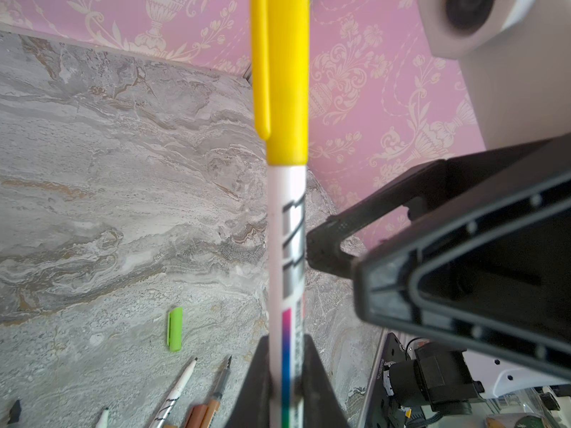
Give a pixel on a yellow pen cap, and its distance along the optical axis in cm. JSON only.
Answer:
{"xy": [287, 85], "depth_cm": 5.5}

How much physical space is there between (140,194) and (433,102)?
24.80 inches

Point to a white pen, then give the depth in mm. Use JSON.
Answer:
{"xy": [287, 259], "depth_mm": 63}

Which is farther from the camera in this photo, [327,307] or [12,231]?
[327,307]

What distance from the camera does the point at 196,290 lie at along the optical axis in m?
0.311

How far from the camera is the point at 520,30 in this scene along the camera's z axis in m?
0.083

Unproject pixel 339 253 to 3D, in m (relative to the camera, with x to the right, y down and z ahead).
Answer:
(0.023, 0.016, 0.103)

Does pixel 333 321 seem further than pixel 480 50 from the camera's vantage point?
Yes

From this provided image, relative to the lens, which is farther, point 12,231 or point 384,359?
point 384,359

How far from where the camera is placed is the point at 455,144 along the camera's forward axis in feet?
1.827

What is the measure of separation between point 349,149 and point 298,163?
66.9 centimetres

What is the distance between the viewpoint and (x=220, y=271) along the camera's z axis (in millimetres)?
346

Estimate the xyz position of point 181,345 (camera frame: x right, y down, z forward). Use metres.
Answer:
(-0.116, 0.136, 0.271)

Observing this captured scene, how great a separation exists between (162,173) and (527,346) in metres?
0.401

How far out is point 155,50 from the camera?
50.7cm

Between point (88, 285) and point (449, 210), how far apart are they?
1.017 feet

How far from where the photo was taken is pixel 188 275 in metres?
0.315

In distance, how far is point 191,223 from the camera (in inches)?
13.98

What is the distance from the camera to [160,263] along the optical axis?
0.299 meters
